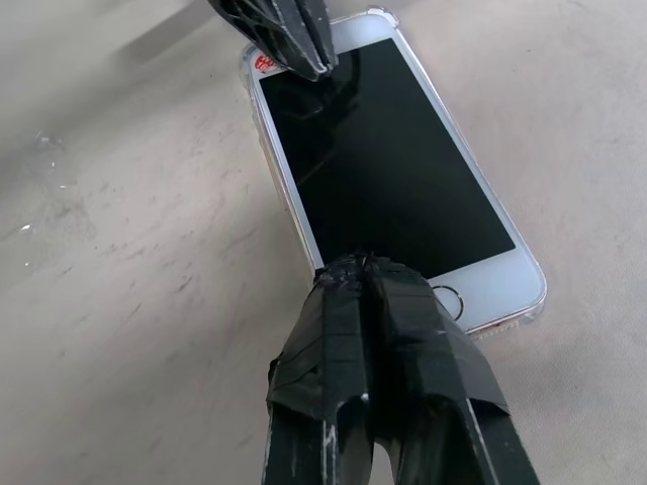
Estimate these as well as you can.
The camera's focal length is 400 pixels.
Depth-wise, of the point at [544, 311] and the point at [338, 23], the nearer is the point at [544, 311].
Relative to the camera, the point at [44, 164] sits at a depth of 13.4 centimeters.
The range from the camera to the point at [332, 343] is 6.3 centimeters.
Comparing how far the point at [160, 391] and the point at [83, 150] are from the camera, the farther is the point at [83, 150].
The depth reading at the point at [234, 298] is 11.4 centimeters.
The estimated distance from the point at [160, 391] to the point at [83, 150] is 8.6 centimeters.
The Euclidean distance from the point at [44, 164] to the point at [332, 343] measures 12.6 centimeters.
